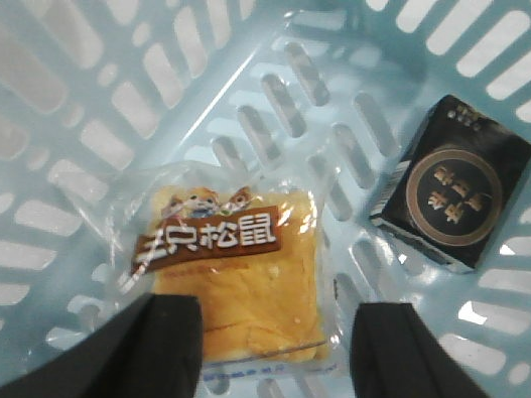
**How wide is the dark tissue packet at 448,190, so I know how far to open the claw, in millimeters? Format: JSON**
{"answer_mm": 55}

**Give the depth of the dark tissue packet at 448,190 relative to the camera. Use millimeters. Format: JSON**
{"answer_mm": 244}

